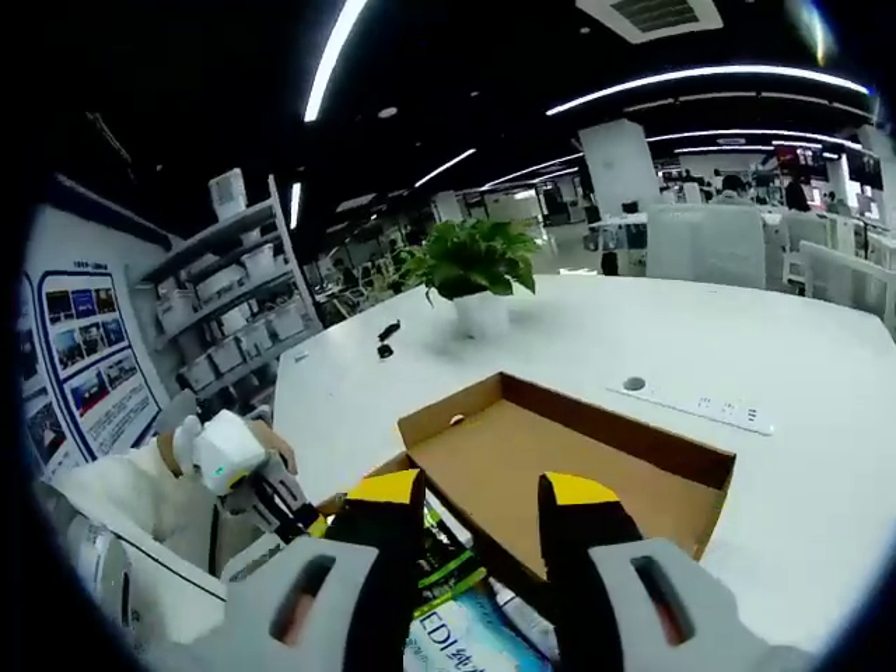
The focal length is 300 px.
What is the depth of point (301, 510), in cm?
23.7
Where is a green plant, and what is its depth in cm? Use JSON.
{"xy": [468, 258], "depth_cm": 69.1}
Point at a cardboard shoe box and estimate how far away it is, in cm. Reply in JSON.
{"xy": [483, 444], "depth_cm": 31.1}
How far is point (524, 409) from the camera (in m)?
0.36
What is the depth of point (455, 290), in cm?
72.8
